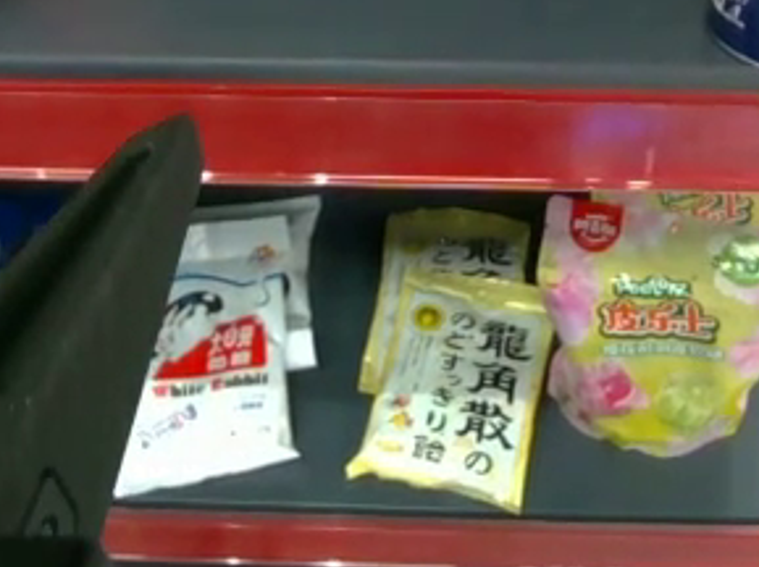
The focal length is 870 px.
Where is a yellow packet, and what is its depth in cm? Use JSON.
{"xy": [447, 439], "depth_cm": 66.5}
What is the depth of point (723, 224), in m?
0.587
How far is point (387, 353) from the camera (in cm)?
72.7
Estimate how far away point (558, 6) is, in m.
0.359
